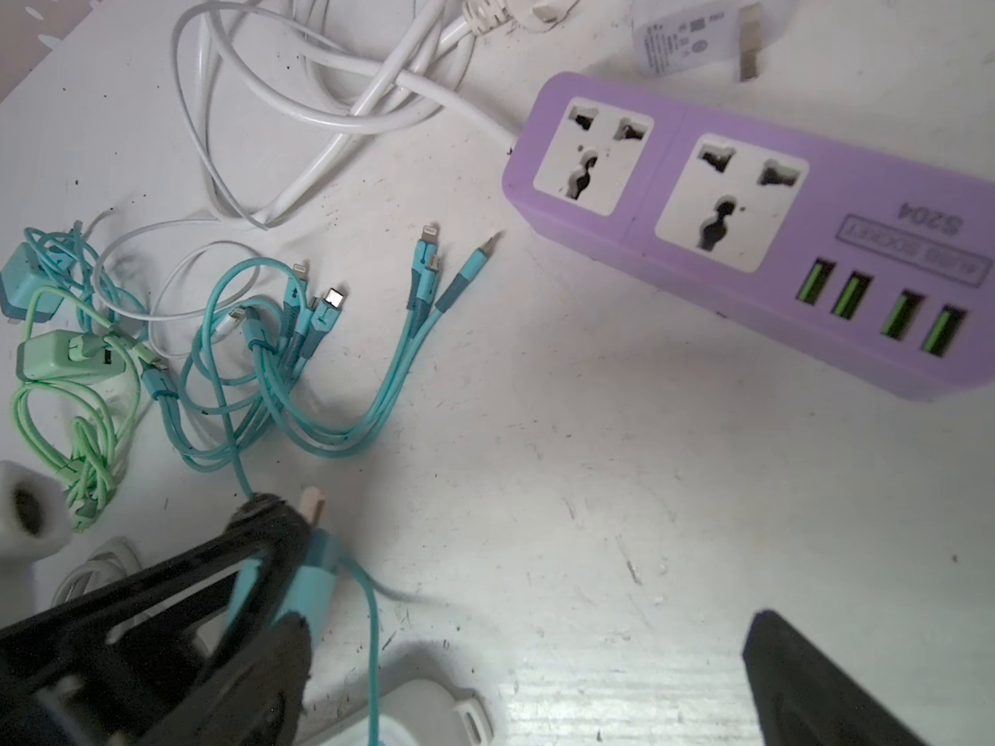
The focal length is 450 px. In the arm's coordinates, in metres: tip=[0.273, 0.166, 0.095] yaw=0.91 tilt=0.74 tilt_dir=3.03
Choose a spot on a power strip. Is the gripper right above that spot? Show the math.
Power strip: at (895, 264)
Where the gripper would land: (621, 550)
Gap right in the image ≈ 0.083 m
Gap up in the image ≈ 0.081 m
Image right, in the arm's axes = (cos(yaw), sin(yaw)) = (cos(0.91), sin(0.91)) = (0.614, 0.790)
Image up, in the arm's axes = (-sin(yaw), cos(yaw)) = (-0.790, 0.614)
Move = gap right × image right + gap up × image up = 0.083 × (0.614, 0.790) + 0.081 × (-0.790, 0.614) = (-0.013, 0.115) m
Goal = tip + move = (0.273, 0.166) + (-0.013, 0.115) = (0.260, 0.281) m
Distance to move = √((-0.013)² + 0.115²) = 0.116 m
Lined up (within 0.02 m)? 0.116 ≥ 0.02, so no
